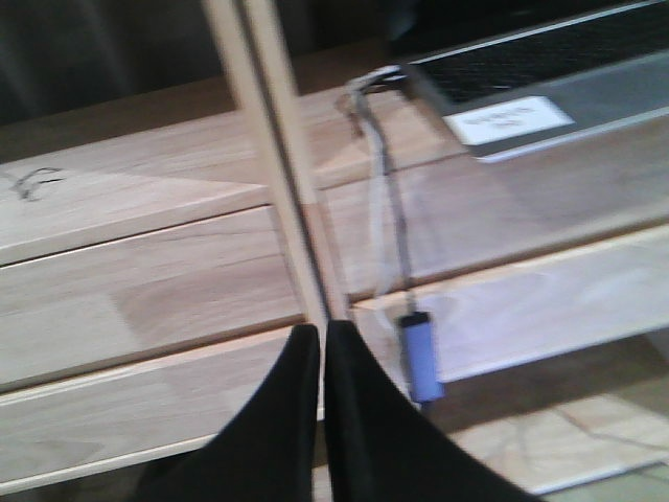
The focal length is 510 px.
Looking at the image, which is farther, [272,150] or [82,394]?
[82,394]

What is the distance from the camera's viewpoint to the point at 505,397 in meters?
0.97

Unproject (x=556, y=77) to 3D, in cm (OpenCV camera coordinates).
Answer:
(20.1, -13.0, 44.9)

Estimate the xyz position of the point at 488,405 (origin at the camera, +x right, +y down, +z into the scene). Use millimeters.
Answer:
(308, 329, 968)

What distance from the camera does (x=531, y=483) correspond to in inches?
33.28

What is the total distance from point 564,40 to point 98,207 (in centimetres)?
46.4

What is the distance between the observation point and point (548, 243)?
51.4 cm

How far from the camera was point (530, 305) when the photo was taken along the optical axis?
21.78 inches

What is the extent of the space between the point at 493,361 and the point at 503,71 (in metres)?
0.32

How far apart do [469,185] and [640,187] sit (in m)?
0.17

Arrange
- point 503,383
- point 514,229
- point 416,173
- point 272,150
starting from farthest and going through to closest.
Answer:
point 503,383
point 514,229
point 416,173
point 272,150

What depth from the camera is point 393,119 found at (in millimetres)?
474

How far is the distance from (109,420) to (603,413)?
813 mm

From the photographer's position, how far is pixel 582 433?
893 millimetres

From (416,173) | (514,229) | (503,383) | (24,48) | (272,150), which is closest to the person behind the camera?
(272,150)

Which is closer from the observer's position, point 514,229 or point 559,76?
point 559,76

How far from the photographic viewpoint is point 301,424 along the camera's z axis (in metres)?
0.08

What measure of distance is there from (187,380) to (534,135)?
0.40 metres

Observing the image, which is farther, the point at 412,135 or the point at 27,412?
the point at 27,412

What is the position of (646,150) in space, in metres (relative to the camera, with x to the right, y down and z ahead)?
(0.291, -0.071, 0.469)

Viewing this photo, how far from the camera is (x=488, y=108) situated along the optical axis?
429mm

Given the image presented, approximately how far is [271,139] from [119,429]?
0.38m

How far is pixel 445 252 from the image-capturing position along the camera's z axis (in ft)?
1.63
